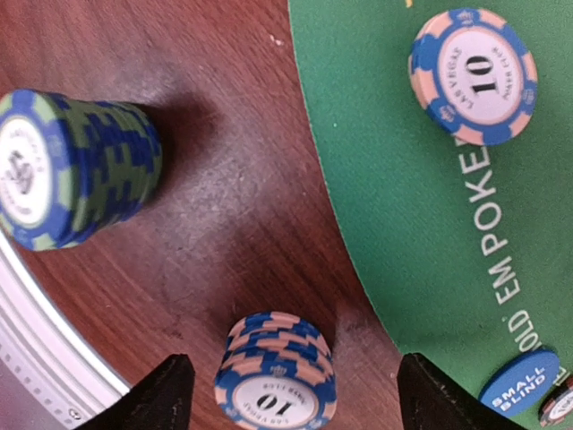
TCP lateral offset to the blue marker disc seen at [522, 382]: 11.0 cm to the right
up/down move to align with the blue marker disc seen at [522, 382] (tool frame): 2.9 cm down
